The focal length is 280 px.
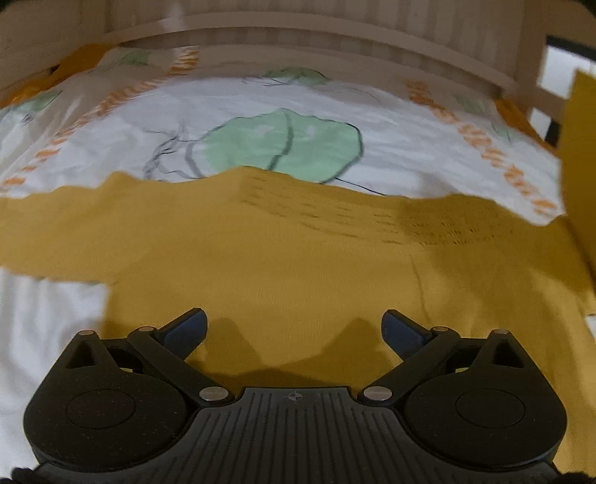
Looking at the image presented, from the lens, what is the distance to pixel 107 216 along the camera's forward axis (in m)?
0.191

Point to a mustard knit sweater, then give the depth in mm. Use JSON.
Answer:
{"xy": [298, 268], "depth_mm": 174}

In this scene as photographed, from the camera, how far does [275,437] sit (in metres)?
0.047

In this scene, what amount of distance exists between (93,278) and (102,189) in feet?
0.359

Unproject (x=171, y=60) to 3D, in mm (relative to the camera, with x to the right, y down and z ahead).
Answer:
(-433, -667, 742)

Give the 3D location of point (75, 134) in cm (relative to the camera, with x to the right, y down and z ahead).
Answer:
(-38.0, -19.8, 33.7)

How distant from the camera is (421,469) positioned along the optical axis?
35mm

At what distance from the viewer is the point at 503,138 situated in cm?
51.1

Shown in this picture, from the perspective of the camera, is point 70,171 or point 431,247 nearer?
point 431,247

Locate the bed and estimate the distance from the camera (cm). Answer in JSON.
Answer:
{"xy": [335, 111], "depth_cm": 45.0}

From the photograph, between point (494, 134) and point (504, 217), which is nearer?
point (504, 217)

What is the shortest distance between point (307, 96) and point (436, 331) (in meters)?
0.549

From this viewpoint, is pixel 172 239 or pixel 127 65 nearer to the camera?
pixel 172 239

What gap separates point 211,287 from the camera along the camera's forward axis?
0.510ft

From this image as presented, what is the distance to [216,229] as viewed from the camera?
0.195m

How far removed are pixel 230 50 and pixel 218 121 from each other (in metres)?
0.630

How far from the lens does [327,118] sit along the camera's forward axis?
420 millimetres

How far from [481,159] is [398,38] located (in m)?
0.707

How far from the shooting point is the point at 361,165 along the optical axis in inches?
11.39
